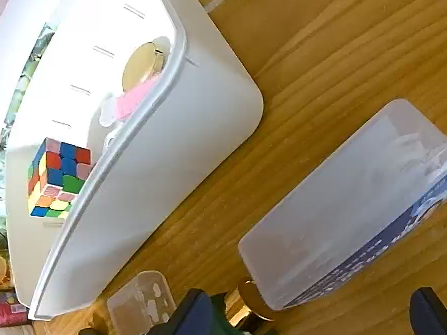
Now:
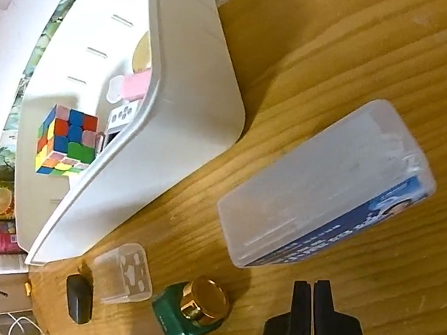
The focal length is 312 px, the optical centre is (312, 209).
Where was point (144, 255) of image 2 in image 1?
[165, 282]
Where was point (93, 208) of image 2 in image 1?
[100, 236]
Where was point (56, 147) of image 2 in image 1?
[50, 180]
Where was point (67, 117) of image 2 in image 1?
[58, 150]
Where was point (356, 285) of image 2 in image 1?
[424, 239]
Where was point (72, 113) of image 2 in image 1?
[63, 146]
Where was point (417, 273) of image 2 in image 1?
out of view
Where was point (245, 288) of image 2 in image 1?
hidden
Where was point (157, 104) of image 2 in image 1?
[183, 66]
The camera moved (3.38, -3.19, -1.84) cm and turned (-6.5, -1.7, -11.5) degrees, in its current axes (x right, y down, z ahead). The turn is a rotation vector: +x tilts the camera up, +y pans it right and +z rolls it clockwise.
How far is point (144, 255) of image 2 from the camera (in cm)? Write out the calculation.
In image 1: (165, 282)
Lens distortion: too large to triangulate
Depth by eye: about 24.2 cm
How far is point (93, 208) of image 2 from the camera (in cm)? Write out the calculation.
In image 1: (100, 236)
Lens distortion: too large to triangulate
Depth by eye: about 19.1 cm
